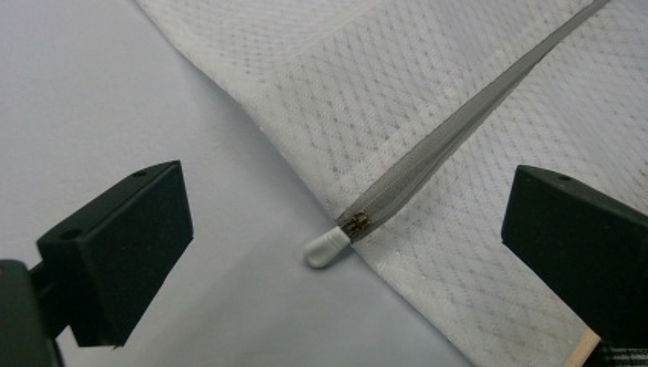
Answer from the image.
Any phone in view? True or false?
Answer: False.
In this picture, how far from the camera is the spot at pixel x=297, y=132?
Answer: 15.6cm.
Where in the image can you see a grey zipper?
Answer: x=459, y=130
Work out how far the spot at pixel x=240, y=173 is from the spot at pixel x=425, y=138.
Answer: 8.7cm.
